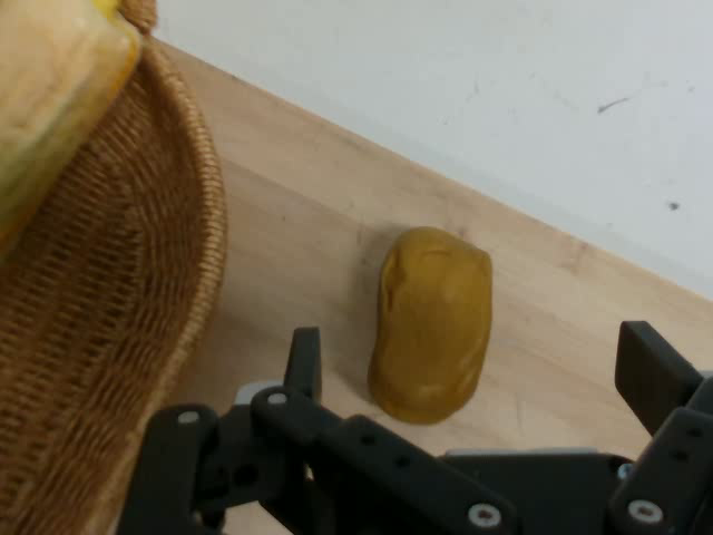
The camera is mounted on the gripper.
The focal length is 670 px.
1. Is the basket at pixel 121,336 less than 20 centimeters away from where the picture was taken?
Nope.
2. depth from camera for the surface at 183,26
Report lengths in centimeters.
39.4 centimeters.
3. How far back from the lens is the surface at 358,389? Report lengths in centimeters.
33.6 centimeters.
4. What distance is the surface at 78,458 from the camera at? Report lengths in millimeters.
306 millimeters.
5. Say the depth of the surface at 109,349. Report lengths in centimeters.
31.9 centimeters.
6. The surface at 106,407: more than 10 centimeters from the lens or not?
Yep.
